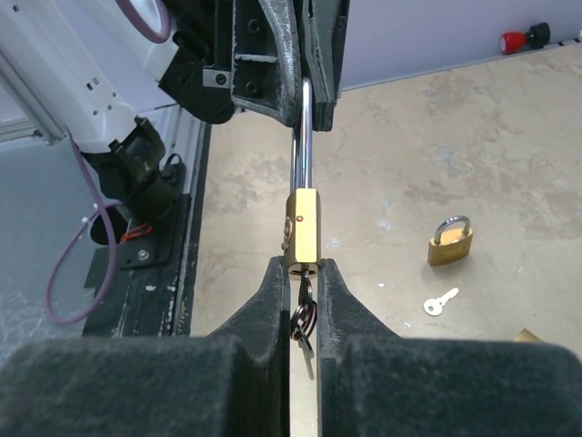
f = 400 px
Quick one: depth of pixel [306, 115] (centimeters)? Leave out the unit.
14.9
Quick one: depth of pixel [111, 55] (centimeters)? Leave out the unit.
72.0
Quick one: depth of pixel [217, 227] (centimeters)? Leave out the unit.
56.0
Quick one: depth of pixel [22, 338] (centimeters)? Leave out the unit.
49.5
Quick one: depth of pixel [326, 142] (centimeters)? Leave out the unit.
63.1
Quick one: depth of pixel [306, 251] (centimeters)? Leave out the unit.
12.8
